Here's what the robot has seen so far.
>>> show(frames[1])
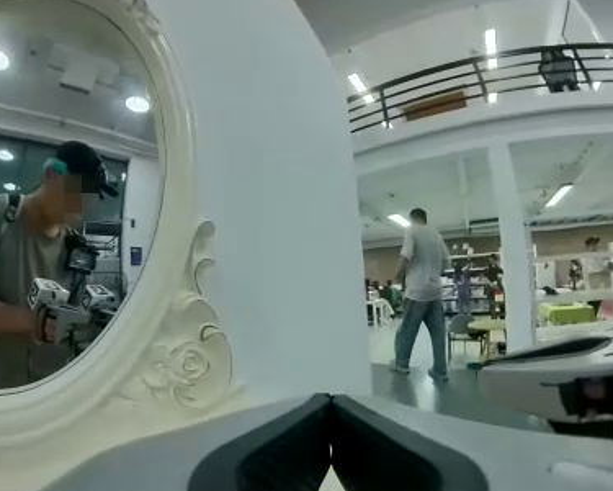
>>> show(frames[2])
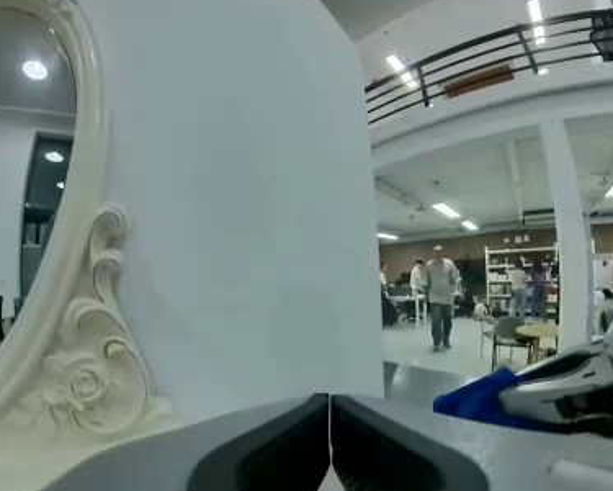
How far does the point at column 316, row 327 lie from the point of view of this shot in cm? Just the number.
57.3
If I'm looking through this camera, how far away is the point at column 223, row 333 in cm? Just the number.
41.7
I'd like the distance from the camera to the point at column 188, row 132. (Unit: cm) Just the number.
41.1
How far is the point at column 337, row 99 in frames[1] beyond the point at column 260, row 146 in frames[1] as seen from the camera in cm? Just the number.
51.2
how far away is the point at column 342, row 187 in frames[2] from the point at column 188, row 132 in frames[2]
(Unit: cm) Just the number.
44.0
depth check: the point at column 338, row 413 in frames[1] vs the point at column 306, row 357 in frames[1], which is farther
point at column 306, row 357 in frames[1]
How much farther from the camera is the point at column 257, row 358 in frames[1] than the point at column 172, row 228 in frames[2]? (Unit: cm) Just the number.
11.3
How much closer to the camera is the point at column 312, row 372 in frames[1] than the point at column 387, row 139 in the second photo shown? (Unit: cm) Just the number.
219.8
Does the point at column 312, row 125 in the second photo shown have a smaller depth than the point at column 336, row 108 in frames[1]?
Yes.
